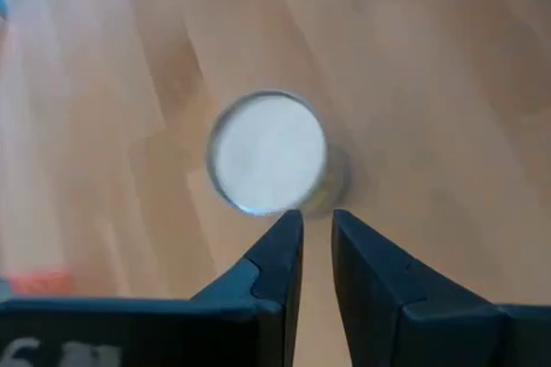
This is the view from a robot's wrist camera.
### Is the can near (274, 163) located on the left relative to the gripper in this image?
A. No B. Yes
B. Yes

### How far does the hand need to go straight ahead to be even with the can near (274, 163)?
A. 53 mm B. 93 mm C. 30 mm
B. 93 mm

